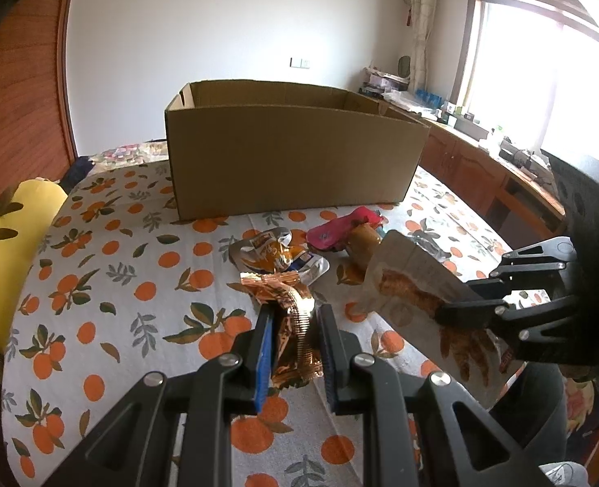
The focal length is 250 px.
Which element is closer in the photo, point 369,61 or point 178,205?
point 178,205

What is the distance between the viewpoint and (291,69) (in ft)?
5.475

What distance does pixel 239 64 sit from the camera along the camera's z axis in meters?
1.509

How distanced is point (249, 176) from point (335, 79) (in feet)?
7.004

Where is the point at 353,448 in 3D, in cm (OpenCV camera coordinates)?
(3.4, 12.6, 11.3)

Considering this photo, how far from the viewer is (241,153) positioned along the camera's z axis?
0.220m

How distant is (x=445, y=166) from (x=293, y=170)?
1.482 metres

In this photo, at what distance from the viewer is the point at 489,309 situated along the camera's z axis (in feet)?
0.405

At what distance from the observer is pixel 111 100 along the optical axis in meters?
1.256

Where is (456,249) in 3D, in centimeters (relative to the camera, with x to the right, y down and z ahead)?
(20.9, 0.7, 28.6)

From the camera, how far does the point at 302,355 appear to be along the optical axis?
0.105 meters

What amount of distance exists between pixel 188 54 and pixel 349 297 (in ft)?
6.506

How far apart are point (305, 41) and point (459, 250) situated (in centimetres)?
204.8

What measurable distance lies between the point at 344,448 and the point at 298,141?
25.3cm

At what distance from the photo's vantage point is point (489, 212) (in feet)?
3.633

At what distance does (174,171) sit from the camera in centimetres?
20.8

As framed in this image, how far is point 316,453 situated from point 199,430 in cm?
10.7

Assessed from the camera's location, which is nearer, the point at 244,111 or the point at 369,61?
the point at 244,111

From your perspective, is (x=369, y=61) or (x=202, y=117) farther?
(x=369, y=61)

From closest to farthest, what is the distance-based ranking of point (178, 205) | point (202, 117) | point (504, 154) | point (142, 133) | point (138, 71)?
point (202, 117) < point (178, 205) < point (504, 154) < point (138, 71) < point (142, 133)

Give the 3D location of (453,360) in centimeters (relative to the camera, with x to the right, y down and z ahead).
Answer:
(11.1, 8.3, 14.0)

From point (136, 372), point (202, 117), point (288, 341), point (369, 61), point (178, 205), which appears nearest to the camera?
point (288, 341)

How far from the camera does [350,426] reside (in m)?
0.126
